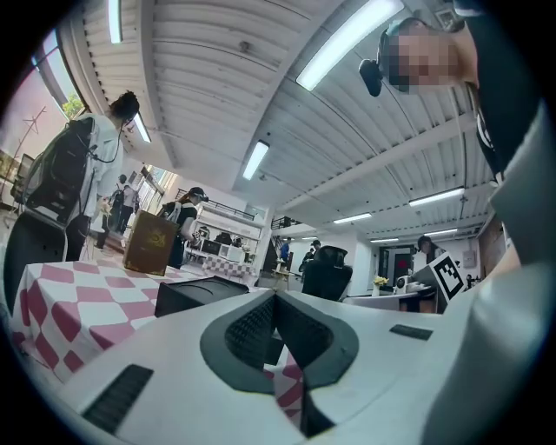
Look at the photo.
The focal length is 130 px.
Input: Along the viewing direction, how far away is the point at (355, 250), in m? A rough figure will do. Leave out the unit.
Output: 4.7
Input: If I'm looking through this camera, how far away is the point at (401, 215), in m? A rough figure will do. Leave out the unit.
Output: 3.3
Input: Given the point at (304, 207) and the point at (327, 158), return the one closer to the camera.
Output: point at (327, 158)
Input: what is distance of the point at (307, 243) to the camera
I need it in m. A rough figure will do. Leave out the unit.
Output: 5.2
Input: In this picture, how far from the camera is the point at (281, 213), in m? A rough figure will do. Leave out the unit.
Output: 4.9
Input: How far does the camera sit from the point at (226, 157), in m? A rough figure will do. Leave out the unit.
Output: 2.7
